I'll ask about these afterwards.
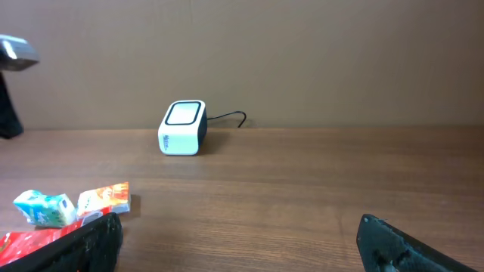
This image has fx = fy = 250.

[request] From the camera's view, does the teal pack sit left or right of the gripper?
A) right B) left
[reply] B
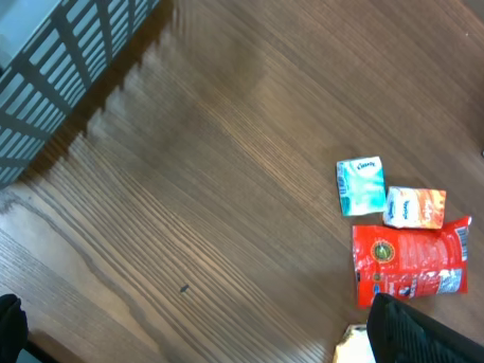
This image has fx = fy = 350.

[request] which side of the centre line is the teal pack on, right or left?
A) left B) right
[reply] B
